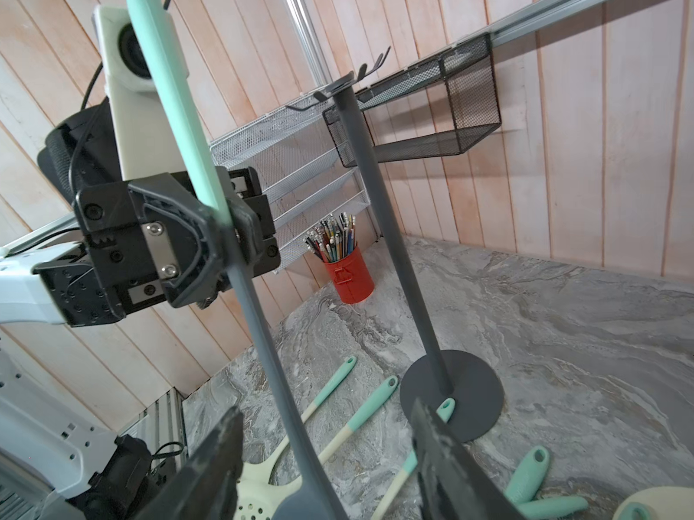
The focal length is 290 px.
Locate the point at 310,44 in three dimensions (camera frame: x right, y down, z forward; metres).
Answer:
(-0.095, -0.506, 0.722)

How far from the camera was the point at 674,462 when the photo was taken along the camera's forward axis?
29.8cm

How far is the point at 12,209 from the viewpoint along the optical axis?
0.504 meters

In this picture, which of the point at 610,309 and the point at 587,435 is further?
the point at 610,309

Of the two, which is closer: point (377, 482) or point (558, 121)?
point (377, 482)

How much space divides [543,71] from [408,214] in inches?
18.36

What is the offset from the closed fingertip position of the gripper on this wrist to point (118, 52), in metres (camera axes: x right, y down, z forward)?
(-0.116, -0.152, 0.049)

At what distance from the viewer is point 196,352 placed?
717 mm

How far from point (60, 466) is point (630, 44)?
2.829ft

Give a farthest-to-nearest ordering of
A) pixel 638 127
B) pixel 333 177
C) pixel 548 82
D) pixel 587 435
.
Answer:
pixel 333 177 → pixel 548 82 → pixel 638 127 → pixel 587 435

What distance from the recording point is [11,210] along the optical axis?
1.653ft

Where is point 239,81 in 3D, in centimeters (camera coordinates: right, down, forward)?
(-25.7, -39.7, 67.2)

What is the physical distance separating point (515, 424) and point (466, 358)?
108mm

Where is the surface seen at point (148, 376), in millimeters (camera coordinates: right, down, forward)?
(-476, 260, 671)

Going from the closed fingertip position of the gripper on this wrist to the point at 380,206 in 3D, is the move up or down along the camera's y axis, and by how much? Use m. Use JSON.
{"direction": "up", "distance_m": 0.102}

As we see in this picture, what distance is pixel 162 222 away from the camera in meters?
0.146

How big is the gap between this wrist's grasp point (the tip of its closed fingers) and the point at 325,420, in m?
0.438

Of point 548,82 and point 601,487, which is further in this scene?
point 548,82

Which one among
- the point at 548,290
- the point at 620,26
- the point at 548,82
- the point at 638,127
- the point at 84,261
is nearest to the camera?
the point at 84,261

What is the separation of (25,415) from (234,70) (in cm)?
68.6

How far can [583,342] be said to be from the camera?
0.421 m

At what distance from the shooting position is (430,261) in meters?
0.724

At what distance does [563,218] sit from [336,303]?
0.494m

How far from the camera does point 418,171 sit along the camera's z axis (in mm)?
776

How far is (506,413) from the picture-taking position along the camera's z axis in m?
0.388

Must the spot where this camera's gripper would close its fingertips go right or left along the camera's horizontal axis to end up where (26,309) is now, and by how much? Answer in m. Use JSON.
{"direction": "left", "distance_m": 0.285}

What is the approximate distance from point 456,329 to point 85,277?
513 millimetres
